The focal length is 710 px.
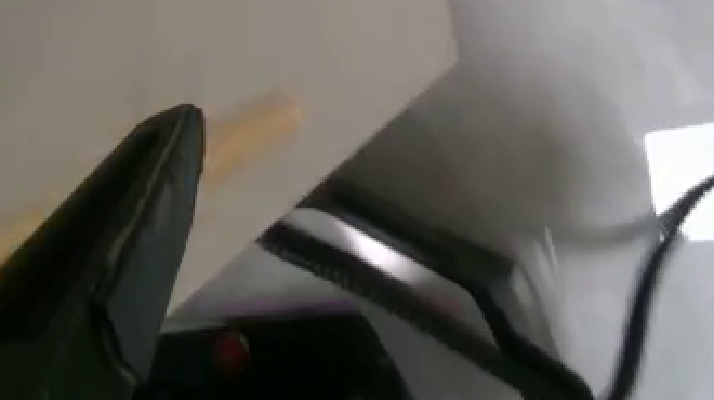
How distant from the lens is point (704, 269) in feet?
2.425

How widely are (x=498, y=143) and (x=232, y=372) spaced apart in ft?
1.217

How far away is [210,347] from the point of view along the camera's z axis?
652 mm

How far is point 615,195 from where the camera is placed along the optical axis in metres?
0.779

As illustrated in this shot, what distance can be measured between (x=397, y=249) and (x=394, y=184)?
0.264 meters

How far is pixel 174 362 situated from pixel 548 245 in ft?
1.413

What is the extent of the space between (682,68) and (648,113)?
59 mm

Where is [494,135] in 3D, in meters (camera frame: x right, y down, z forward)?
(0.156, -0.073, 0.786)

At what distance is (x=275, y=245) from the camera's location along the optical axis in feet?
1.911

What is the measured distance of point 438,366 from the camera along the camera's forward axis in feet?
1.981

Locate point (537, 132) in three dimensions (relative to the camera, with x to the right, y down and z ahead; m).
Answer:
(0.202, -0.075, 0.771)

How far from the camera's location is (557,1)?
707 mm

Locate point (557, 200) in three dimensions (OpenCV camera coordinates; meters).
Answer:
(0.231, 0.000, 0.801)

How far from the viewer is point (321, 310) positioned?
2.020 ft

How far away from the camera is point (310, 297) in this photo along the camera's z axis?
24.18 inches

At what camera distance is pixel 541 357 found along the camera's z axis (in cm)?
58.7

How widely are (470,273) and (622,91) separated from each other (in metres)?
0.287

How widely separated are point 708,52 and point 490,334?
14.81 inches
